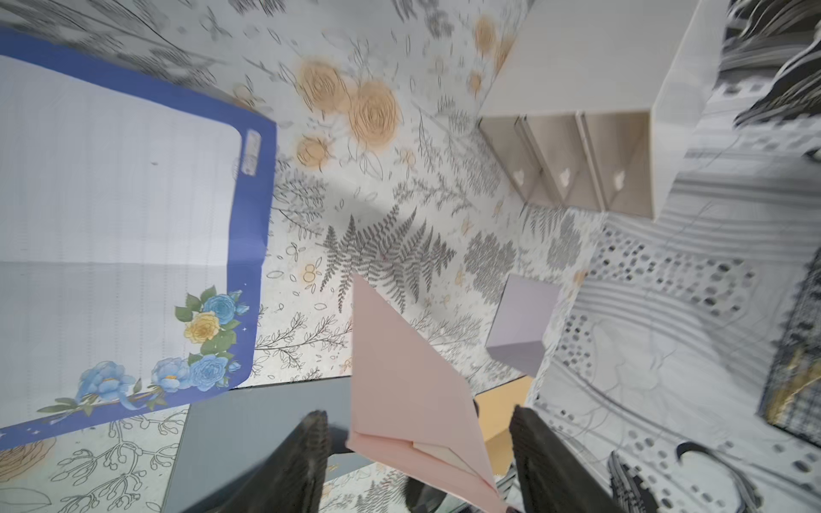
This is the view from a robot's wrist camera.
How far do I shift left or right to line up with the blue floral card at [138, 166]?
13.9 cm to the left.
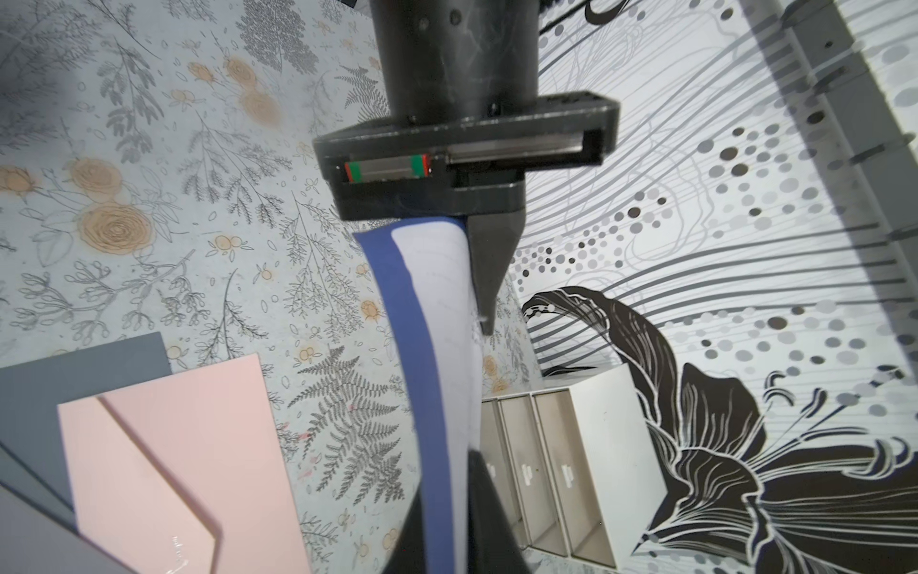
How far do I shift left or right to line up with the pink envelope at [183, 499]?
18.9 cm to the left.
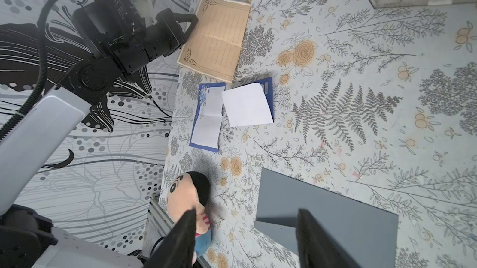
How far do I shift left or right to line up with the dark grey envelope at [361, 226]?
15.4 cm to the right.
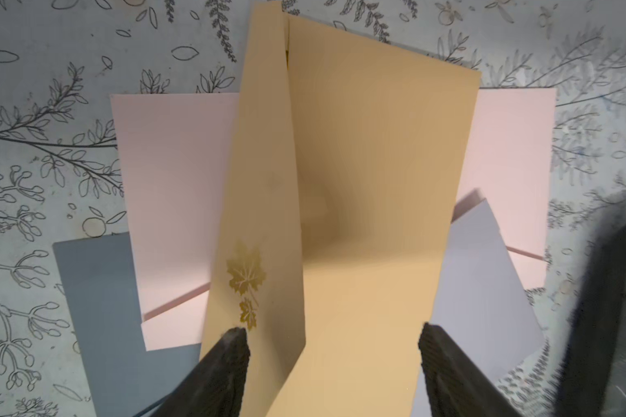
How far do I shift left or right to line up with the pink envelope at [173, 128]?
6.8 cm to the left.
